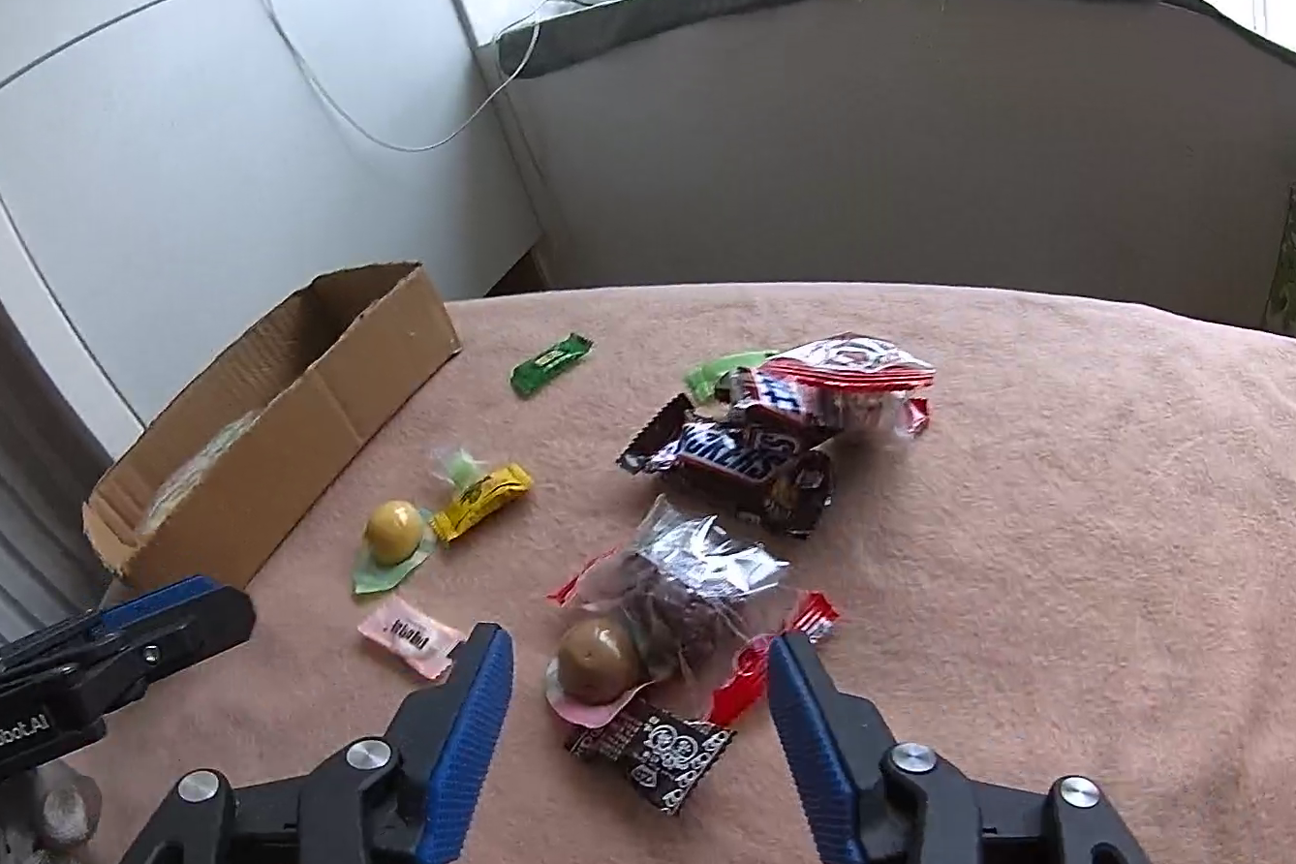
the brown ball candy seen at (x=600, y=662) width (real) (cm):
2.5
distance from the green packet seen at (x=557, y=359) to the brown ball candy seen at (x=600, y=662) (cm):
19.1
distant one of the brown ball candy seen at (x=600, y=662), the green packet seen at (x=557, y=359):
green packet
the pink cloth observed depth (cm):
15.3
